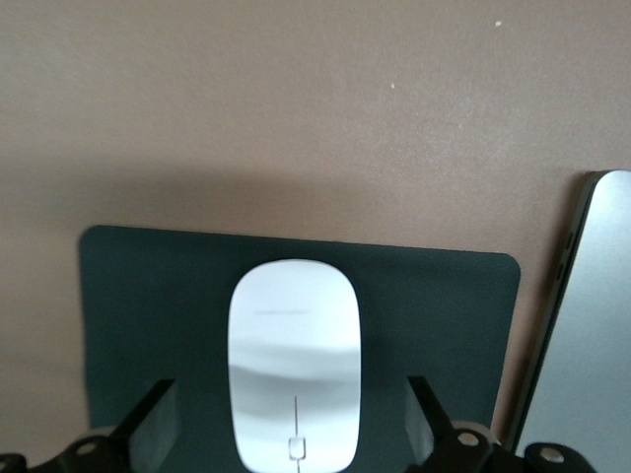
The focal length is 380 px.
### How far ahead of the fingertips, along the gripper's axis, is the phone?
0.022 m

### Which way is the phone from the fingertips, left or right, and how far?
0.138 m right

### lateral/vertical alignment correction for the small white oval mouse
0.000 m left, 0.017 m up

